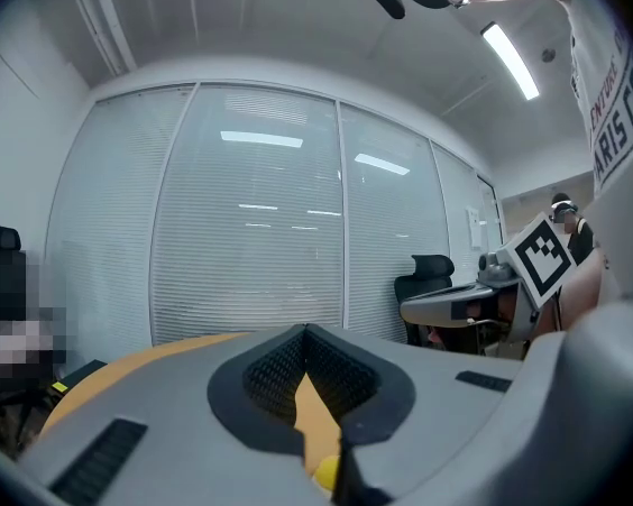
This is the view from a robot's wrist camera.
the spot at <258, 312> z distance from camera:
825 mm
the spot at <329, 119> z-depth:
1041 mm
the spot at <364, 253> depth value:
1034 mm
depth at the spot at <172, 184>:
704 mm
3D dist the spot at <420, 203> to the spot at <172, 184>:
1739 mm
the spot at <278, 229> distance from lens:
885 mm
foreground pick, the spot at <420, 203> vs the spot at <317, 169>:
The spot at <317, 169>
